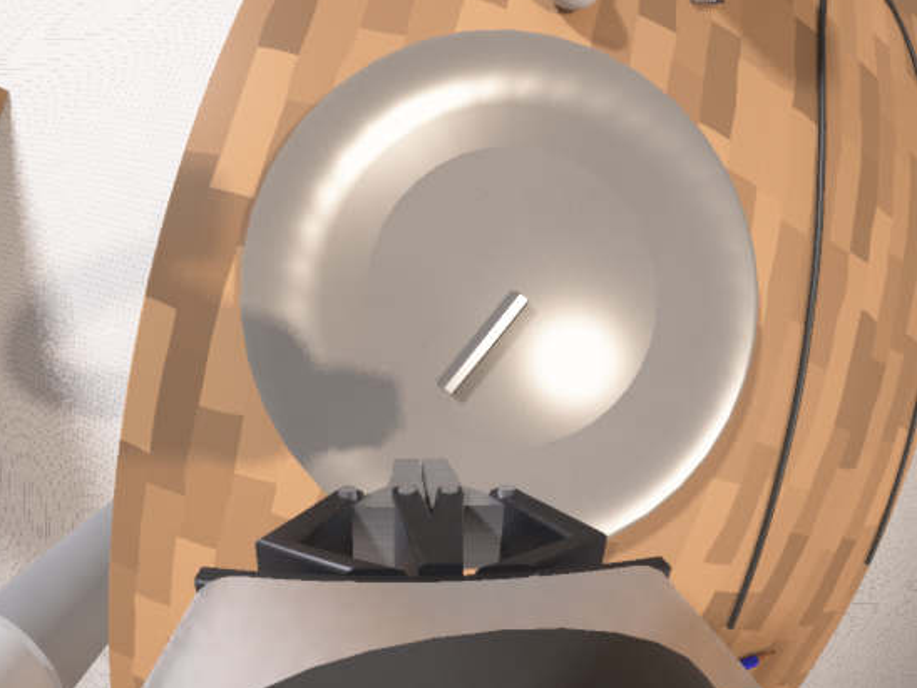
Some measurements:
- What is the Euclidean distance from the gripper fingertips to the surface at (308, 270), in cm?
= 10.0
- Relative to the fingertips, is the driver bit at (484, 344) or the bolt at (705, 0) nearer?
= driver bit
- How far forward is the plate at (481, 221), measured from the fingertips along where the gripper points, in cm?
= 6.5
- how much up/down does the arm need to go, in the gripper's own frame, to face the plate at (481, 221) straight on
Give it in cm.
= up: 9.1
